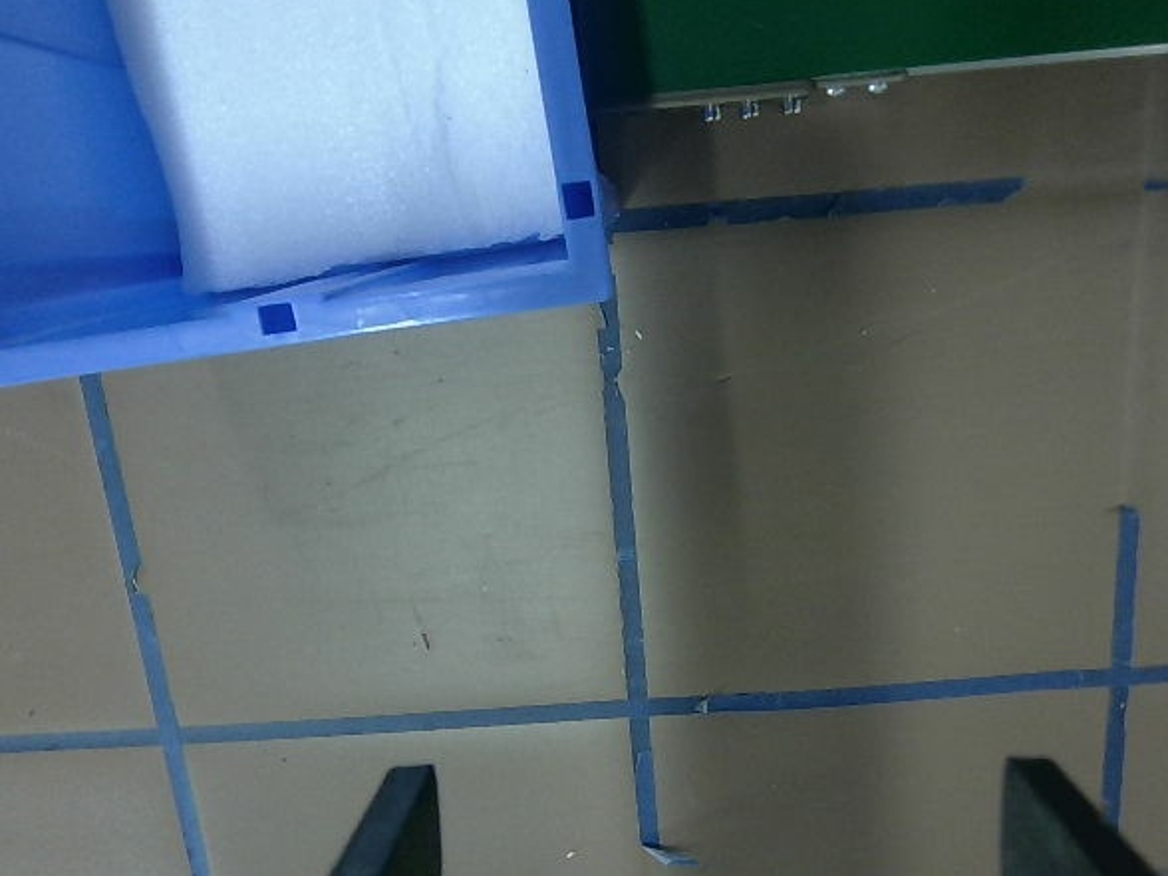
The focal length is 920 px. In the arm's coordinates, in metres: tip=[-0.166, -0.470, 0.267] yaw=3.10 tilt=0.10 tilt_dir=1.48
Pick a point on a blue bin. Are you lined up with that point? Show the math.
Blue bin: at (94, 300)
Going straight down, the gripper lands at: (673, 451)
Error right in the picture ≈ -0.209 m
Error up in the picture ≈ 0.078 m
Picture right, in the arm's axes = (cos(yaw), sin(yaw)) = (cos(3.10), sin(3.10)) = (-0.999, 0.042)
Picture up, in the arm's axes = (-sin(yaw), cos(yaw)) = (-0.042, -0.999)
Move = error right · picture right + error up · picture up = -0.209 · (-0.999, 0.042) + 0.078 · (-0.042, -0.999) = (0.206, -0.087) m
Goal = tip + move = (-0.166, -0.470) + (0.206, -0.087) = (0.040, -0.557) m
Length of the move = √(0.206² + (-0.087)²) = 0.224 m
Lined up (within 0.02 m)? 0.224 ≥ 0.02, so no
